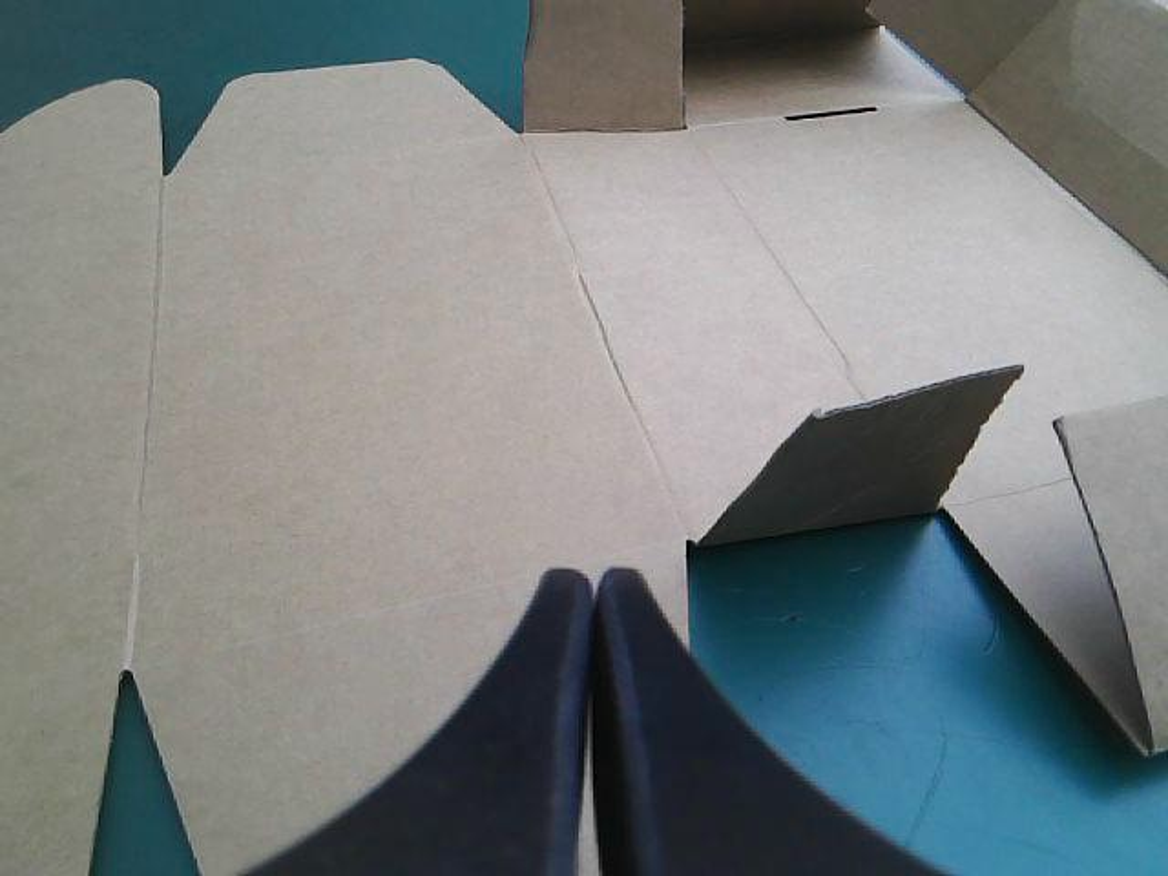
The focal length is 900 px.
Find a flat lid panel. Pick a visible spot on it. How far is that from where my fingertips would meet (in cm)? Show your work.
Where the fingertips would meet: at (591, 632), depth ≈ 12.2 cm
Flat lid panel: at (365, 367), depth ≈ 37.7 cm
Ahead = object depth - fingertip depth = 37.7 - 12.2 = 25.5 cm
Right of the fingertips ≈ -9.1 cm
Down from the fingertips ≈ -4.4 cm
Distance = √(ahead² + right² + down²) = √(25.5² + (-9.1)² + (-4.4)²) = 27.4 cm
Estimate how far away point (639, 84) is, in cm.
49.6
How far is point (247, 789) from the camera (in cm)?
25.9
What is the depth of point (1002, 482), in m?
0.349
